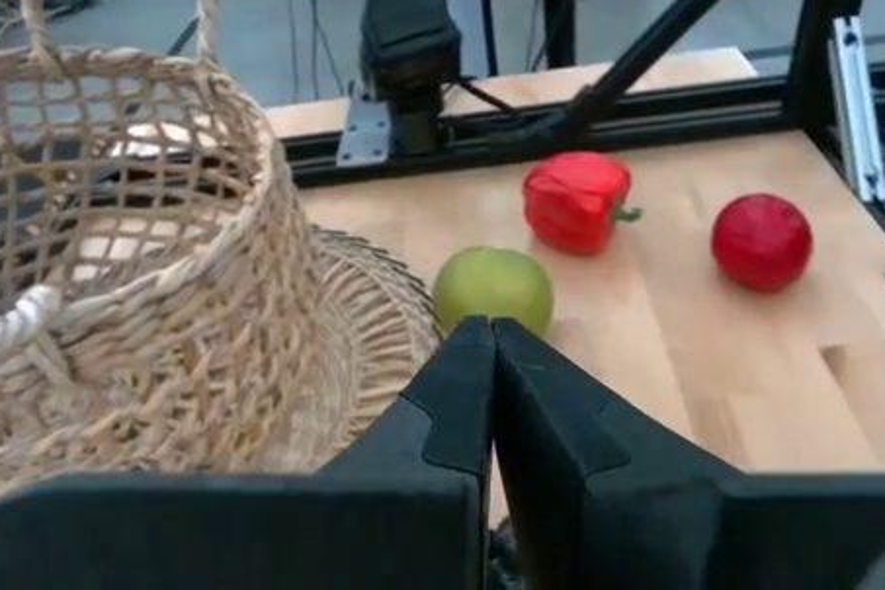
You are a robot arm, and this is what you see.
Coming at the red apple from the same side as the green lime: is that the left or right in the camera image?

Left

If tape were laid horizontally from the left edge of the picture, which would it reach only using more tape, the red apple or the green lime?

The red apple

